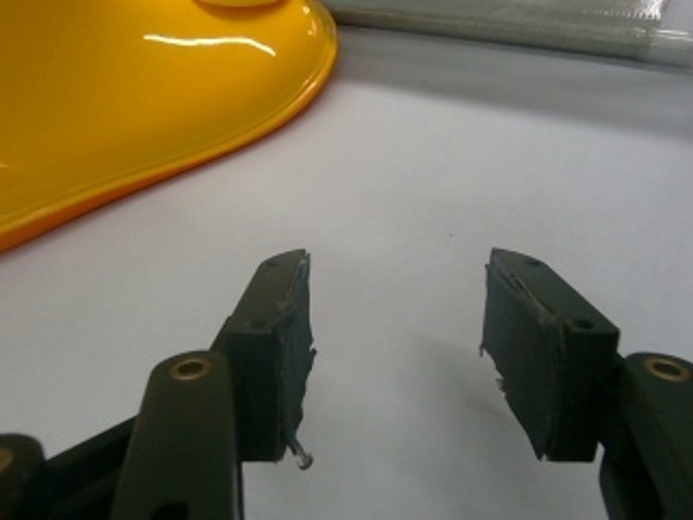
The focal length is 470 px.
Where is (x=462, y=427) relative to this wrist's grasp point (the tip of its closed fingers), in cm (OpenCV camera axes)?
(1.7, 3.6, 0.5)

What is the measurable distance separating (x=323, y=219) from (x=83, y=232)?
0.320ft

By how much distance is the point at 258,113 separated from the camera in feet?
0.657

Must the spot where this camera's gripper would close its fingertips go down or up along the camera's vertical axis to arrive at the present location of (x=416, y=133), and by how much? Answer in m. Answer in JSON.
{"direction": "up", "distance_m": 0.056}

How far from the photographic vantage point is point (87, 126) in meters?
0.220

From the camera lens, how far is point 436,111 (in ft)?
0.623

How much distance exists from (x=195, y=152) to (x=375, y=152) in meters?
0.074

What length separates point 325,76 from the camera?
20.6 cm

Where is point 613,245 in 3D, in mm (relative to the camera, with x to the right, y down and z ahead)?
(80, -4, 139)

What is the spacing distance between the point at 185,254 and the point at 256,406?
0.109 m

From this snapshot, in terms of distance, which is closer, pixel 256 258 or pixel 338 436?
pixel 338 436

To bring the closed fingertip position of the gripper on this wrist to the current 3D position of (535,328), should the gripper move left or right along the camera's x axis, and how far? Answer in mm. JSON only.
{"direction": "right", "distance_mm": 18}

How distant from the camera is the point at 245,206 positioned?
178mm

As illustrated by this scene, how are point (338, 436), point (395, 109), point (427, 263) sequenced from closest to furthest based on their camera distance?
point (338, 436), point (427, 263), point (395, 109)

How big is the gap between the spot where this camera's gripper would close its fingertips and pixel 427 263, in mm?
39

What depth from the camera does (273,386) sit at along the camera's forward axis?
0.071m

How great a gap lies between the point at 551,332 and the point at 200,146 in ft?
0.546

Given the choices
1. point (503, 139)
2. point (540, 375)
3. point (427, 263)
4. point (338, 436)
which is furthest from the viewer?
point (503, 139)

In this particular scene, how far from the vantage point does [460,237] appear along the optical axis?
0.497 ft

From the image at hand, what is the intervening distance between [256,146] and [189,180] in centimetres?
3.1

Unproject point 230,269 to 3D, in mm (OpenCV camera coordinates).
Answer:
(-39, 3, 161)

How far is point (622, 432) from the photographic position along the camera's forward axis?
6.5cm

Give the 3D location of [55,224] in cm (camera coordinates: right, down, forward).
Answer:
(-11.6, -1.4, 18.9)

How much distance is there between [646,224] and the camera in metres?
0.141

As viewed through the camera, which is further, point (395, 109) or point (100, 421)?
point (395, 109)

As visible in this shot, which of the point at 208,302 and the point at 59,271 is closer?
the point at 208,302
